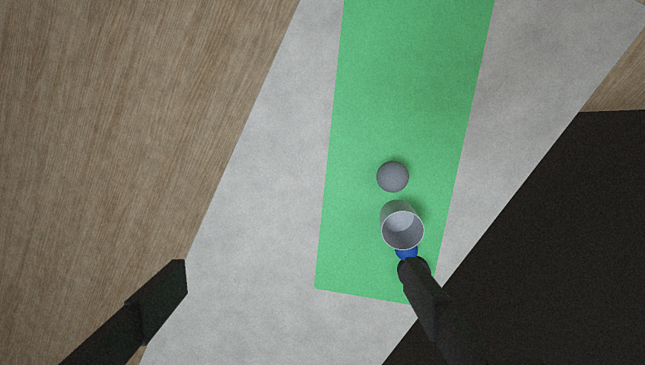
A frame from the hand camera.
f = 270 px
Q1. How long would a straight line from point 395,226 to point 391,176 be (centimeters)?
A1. 12.3 cm

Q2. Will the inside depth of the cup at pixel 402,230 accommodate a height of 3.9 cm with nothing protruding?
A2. Yes

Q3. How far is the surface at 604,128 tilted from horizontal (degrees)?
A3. 90°

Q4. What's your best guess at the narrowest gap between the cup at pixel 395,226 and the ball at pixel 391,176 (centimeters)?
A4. 2.1 cm

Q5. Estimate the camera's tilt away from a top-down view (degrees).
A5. 15°

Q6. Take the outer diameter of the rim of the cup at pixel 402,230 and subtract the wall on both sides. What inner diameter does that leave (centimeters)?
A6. 6.8 cm

